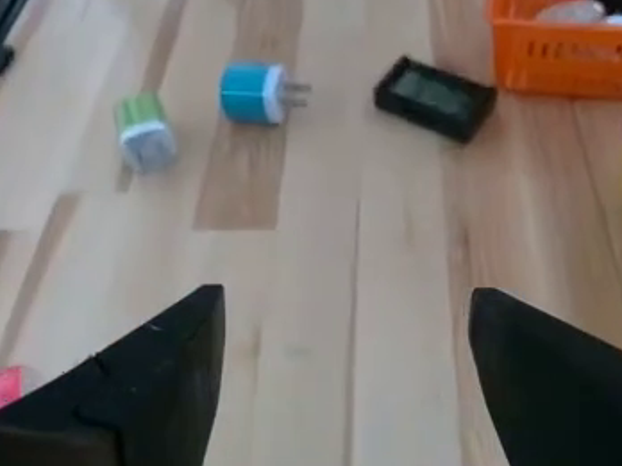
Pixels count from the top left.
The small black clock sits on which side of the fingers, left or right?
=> right
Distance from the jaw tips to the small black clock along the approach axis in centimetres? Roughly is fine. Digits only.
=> 24
